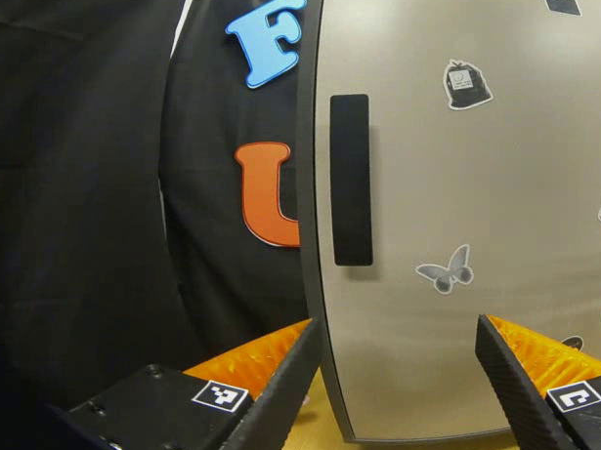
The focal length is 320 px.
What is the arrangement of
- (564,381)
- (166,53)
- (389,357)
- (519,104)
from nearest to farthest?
(564,381), (519,104), (389,357), (166,53)

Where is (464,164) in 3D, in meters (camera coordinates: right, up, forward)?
(0.132, 0.055, 0.223)

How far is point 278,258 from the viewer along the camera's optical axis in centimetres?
86.7

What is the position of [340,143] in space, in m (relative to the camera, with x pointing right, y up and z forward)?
(0.028, 0.069, 0.225)

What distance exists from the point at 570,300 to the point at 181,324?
3.361 feet

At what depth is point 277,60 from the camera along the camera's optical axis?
812 millimetres

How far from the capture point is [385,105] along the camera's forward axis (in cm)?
23.7

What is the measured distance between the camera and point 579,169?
0.19 meters

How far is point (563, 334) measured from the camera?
0.704 feet

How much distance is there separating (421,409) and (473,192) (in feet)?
0.95

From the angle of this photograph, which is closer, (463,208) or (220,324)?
(463,208)

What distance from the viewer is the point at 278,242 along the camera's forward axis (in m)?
0.86

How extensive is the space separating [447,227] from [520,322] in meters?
0.13

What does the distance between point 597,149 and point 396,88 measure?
20.2 centimetres

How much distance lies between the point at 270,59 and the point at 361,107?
769 mm

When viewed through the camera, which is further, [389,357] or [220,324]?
[220,324]

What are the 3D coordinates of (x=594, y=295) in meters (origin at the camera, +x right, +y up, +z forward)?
(0.272, -0.095, 0.197)

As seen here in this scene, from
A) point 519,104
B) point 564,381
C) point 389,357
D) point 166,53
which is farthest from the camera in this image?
point 166,53

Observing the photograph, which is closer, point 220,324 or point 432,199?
point 432,199

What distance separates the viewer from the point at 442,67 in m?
0.21

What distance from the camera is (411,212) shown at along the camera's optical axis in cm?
24.4

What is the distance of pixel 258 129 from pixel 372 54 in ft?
2.14

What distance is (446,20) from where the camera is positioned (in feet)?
0.67
